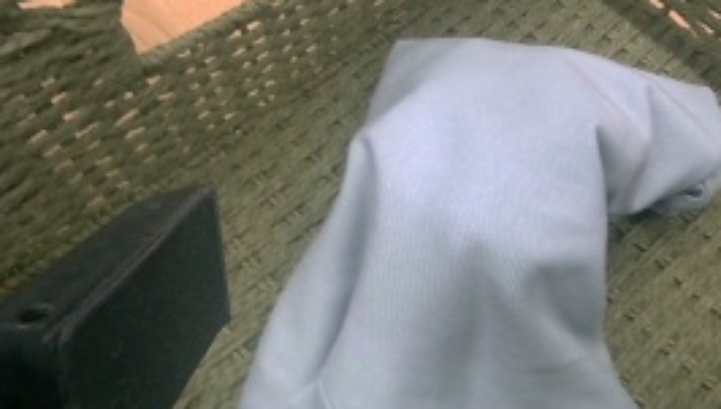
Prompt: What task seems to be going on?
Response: A gripper seems to be picking up or placing fabric in a woven basket.

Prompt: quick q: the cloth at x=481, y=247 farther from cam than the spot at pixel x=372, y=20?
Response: no

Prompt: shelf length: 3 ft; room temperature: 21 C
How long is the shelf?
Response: 3 ft

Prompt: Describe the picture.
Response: A crumpled pale blue-grey cloth lies in a greenish woven basket, with a dark, blocky object at the lower left.

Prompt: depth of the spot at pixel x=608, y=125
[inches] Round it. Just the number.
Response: 7

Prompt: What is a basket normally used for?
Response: A basket is normally used for holding or carrying things.

